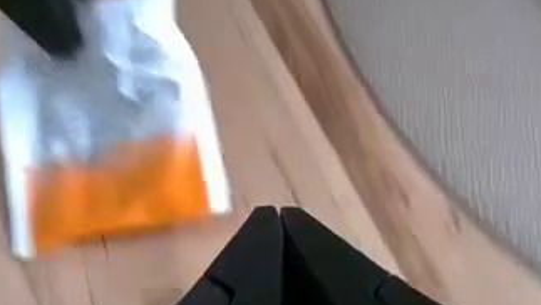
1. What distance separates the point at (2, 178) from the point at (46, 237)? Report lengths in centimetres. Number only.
2.5
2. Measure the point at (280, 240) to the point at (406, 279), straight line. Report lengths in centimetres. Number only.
7.6
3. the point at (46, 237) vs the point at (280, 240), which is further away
point at (46, 237)
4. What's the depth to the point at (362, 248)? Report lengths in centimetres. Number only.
15.6
